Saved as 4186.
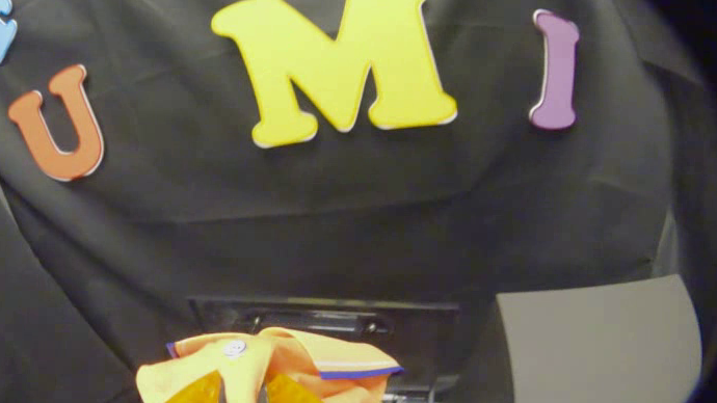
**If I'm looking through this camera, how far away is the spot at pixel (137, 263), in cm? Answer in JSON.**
{"answer_cm": 69.5}

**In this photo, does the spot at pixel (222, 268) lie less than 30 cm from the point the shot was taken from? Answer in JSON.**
{"answer": false}

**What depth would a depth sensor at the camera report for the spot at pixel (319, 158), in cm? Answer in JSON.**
{"answer_cm": 59.9}

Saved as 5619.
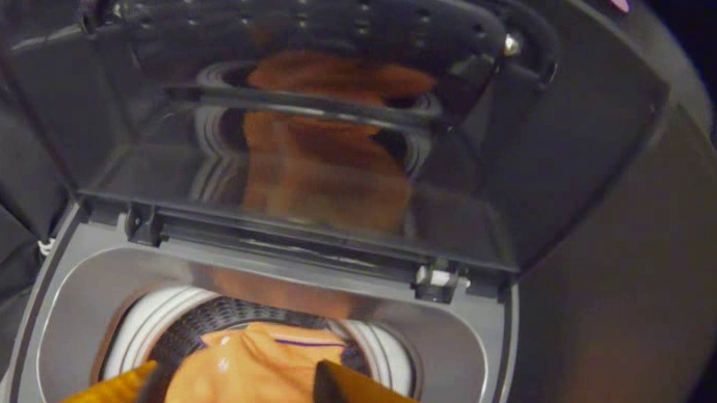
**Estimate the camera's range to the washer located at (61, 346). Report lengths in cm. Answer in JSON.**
{"answer_cm": 14.2}

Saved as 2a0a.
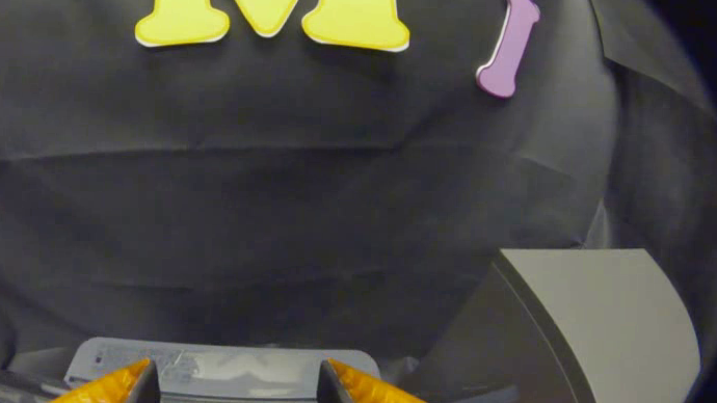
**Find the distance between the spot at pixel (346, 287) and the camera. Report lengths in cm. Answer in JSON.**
{"answer_cm": 48.5}

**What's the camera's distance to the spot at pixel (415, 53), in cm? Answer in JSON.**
{"answer_cm": 34.5}

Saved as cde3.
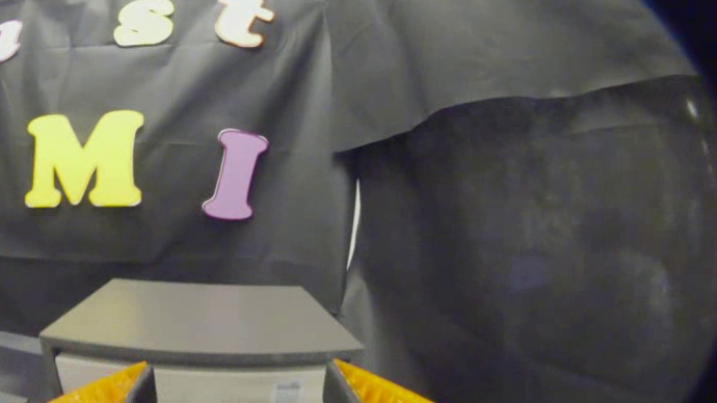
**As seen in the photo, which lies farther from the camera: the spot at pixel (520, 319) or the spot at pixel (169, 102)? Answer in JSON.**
{"answer": "spot at pixel (169, 102)"}

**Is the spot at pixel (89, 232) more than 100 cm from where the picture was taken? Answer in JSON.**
{"answer": false}

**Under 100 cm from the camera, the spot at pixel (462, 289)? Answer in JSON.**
{"answer": true}

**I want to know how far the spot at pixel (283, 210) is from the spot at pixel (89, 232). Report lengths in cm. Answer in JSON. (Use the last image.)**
{"answer_cm": 48.3}

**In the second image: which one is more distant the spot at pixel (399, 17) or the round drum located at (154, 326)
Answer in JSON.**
{"answer": "round drum located at (154, 326)"}

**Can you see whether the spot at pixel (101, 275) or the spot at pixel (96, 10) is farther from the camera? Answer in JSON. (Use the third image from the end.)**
{"answer": "spot at pixel (101, 275)"}

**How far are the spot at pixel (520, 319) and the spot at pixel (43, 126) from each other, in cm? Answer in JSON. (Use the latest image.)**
{"answer_cm": 109.9}

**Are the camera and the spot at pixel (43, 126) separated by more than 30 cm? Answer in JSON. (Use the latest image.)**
{"answer": true}

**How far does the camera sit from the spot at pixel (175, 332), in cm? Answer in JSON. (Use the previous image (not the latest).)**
{"answer_cm": 41.5}

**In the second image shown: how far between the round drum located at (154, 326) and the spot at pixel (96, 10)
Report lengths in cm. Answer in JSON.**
{"answer_cm": 25.4}

